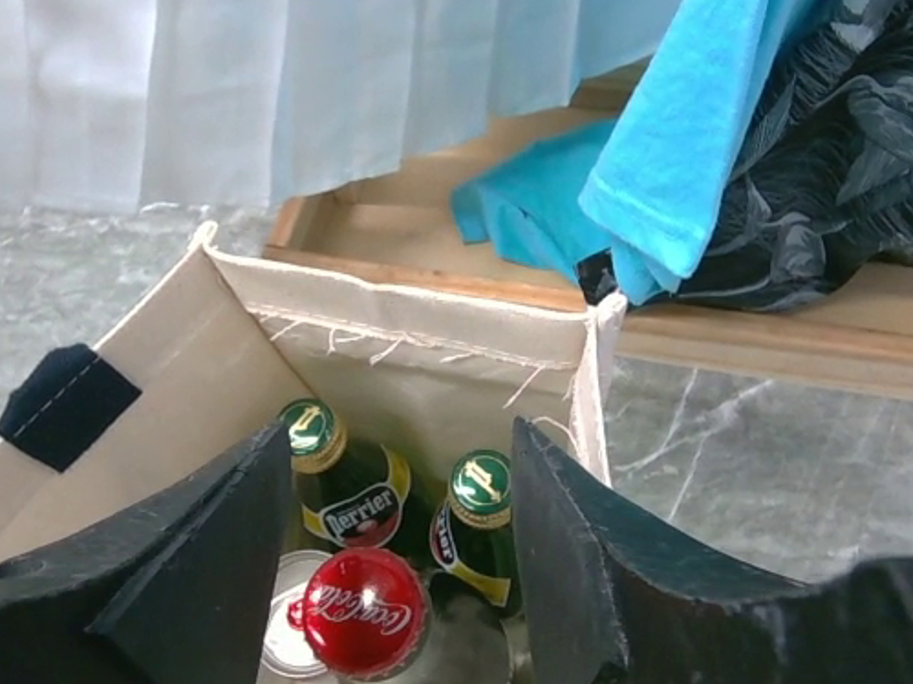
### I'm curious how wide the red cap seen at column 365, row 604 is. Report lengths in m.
0.027 m

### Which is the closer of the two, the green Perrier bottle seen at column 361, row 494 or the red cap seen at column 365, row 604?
the red cap

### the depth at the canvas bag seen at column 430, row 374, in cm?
25.9 cm

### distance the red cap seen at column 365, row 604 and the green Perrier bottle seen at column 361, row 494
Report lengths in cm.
16.9 cm

